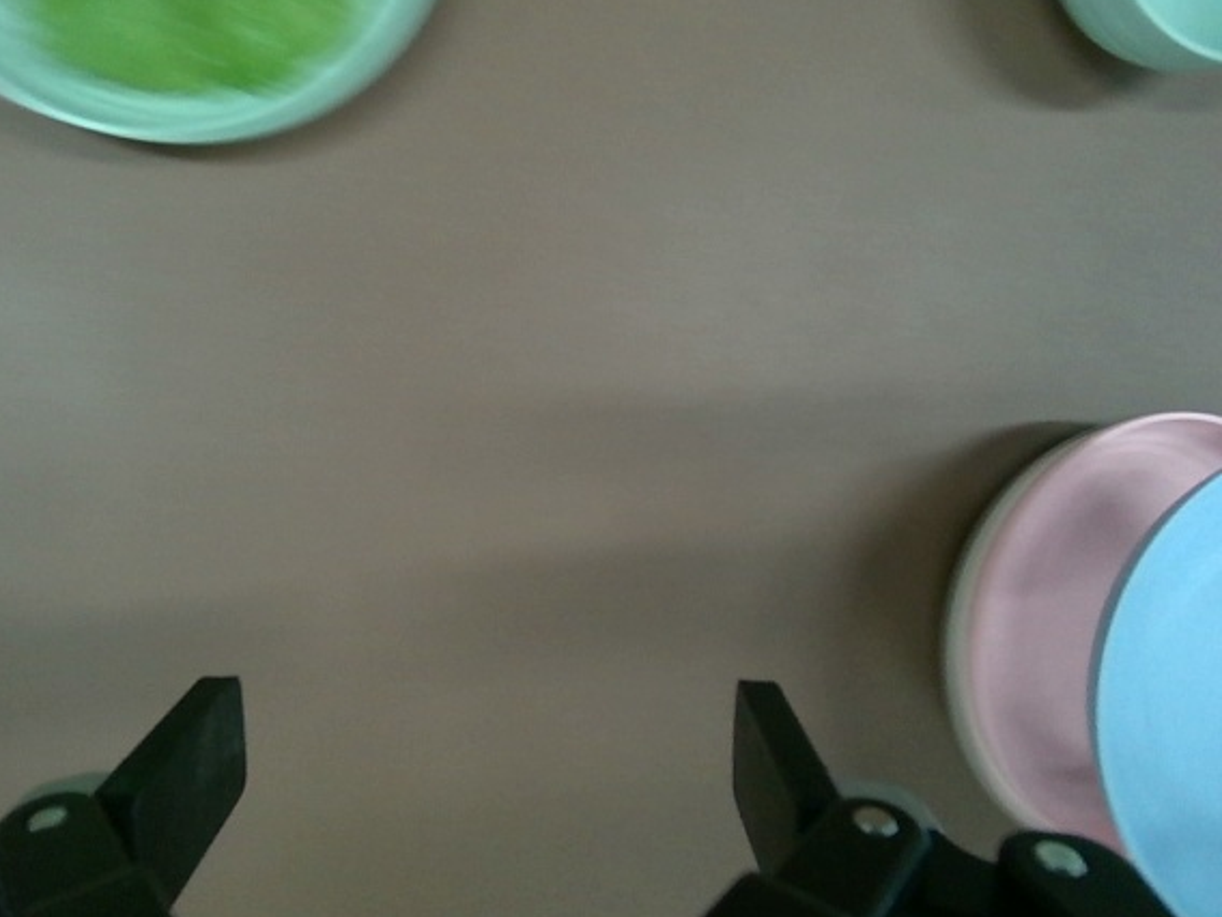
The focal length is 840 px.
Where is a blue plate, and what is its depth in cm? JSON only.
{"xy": [1175, 803], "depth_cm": 23.2}
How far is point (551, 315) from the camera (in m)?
0.337
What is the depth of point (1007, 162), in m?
0.372
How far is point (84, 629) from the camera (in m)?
0.309
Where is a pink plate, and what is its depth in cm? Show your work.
Position in the image: (1046, 556)
Endpoints: (1010, 812), (1114, 427)
Apparent size = √((1114 - 1010)² + (812 - 427)²) = 399 px
Real size ≈ 17.1 cm
Depth = focal length × real size / apparent size = 840 × 17.1 / 399 = 36.0 cm
